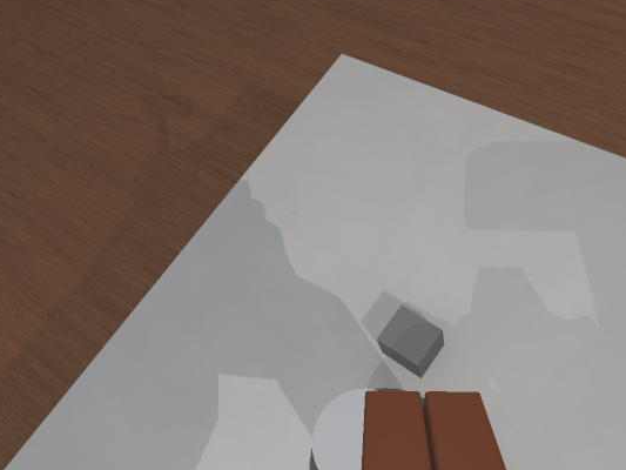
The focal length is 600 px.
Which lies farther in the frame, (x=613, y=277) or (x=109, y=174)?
(x=109, y=174)

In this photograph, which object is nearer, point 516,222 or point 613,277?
point 613,277

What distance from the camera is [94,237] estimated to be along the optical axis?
147.9cm

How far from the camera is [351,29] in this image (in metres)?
1.619

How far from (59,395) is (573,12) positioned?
1500 millimetres

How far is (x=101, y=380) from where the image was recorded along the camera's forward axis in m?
0.389

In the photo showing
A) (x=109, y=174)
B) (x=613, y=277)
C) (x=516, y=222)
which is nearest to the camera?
(x=613, y=277)

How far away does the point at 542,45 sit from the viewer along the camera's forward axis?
1447 mm

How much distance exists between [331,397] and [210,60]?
1.489 metres

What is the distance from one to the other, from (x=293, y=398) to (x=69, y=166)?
4.721 feet

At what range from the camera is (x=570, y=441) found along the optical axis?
0.308 m

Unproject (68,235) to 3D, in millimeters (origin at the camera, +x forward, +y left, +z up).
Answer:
(1501, 604, -2)

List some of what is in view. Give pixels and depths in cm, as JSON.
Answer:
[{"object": "block", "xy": [411, 341], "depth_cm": 32.7}]

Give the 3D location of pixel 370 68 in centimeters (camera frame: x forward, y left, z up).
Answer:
(46.4, -4.5, 12.9)

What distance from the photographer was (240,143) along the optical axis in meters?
1.516

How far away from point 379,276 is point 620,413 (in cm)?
15.4

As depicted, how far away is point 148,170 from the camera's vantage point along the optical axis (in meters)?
1.543

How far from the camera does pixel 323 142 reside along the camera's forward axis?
440mm
